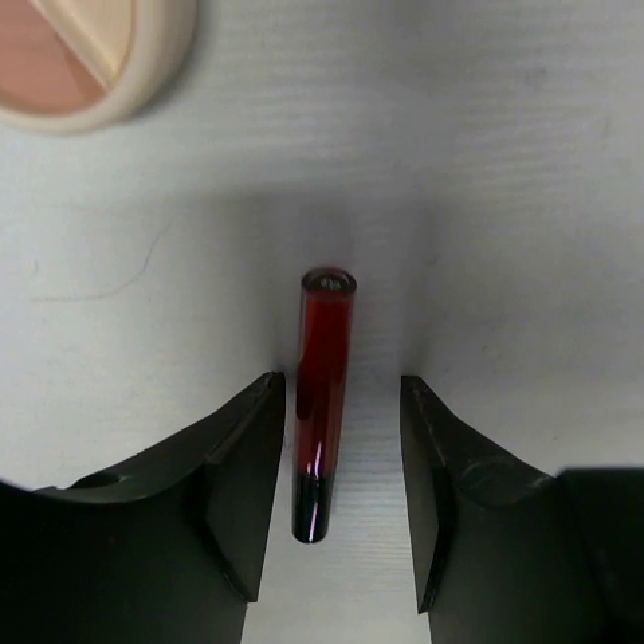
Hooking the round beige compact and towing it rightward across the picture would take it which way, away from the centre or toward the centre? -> toward the centre
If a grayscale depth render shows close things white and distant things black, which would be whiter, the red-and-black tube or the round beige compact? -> the round beige compact
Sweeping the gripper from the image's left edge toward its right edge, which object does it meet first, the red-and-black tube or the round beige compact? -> the round beige compact
